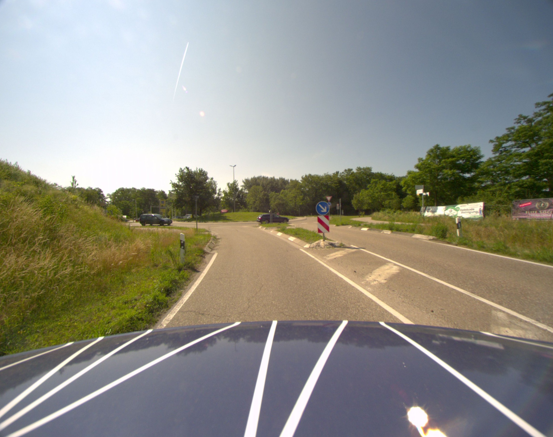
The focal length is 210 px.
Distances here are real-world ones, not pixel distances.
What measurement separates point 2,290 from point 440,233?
527 inches

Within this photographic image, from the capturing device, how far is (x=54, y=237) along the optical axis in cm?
737

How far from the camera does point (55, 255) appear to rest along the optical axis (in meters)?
5.05

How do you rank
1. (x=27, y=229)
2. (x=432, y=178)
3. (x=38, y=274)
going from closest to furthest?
1. (x=38, y=274)
2. (x=27, y=229)
3. (x=432, y=178)

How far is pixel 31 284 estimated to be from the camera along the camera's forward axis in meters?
3.81

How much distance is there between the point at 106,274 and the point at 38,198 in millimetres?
7139

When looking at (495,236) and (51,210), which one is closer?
(51,210)

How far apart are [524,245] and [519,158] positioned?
40523 millimetres

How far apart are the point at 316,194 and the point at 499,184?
4175cm

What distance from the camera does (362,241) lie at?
11.1 m

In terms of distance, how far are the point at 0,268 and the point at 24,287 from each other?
0.55 m

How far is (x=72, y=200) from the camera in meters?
11.5

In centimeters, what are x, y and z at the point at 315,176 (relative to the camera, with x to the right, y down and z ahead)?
(1398, -1529, 7514)

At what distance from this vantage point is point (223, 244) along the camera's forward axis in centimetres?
1165

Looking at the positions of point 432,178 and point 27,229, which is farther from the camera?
point 432,178

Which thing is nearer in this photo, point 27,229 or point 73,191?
point 27,229

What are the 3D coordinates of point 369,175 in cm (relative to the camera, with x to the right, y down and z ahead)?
(3380, -1576, 7616)

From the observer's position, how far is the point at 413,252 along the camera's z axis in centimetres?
786

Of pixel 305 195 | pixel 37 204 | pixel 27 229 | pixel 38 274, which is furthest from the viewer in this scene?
pixel 305 195

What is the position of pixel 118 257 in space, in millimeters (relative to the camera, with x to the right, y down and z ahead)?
(-5091, 1262, 6663)

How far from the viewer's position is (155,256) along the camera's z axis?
8621 millimetres

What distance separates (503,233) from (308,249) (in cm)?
890

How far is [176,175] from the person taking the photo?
121 feet
